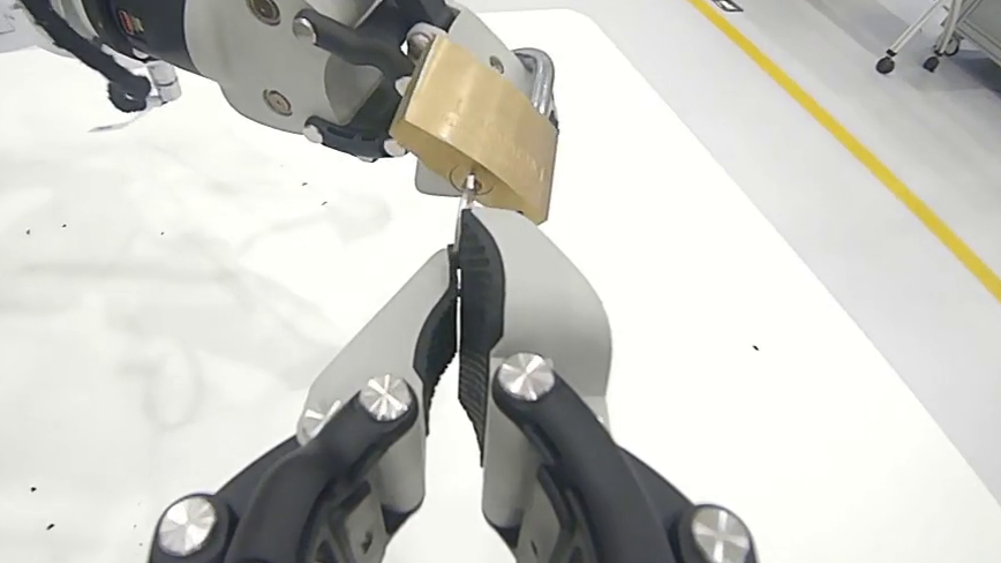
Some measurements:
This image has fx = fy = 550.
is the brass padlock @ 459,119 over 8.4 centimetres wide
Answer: No
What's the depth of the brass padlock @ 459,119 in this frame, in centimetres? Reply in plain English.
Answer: The estimated depth of the brass padlock @ 459,119 from the camera is 15.8 centimetres.
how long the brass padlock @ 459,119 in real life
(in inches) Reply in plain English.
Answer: Physically, the brass padlock @ 459,119 is about 2.1 inches in length.
